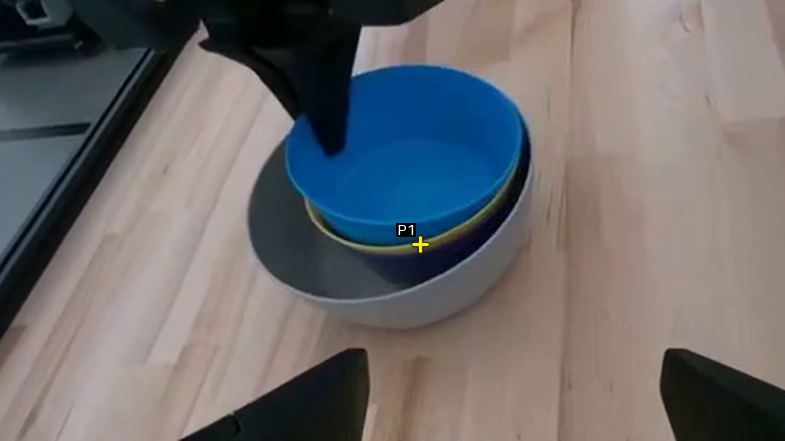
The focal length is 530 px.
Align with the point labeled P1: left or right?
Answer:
Left.
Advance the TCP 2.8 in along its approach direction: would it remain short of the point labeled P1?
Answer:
Yes.
